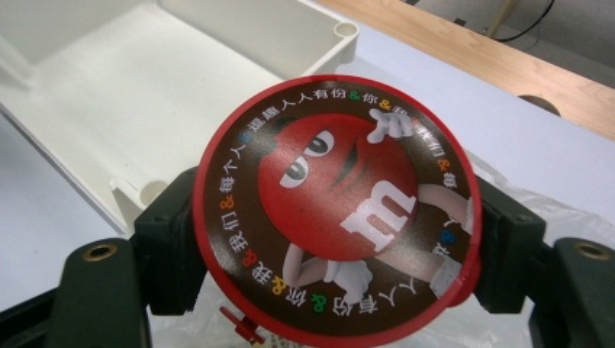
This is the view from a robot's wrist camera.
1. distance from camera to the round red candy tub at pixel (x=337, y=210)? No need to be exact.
About 0.08 m.
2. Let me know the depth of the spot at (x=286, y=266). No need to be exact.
About 0.07 m.
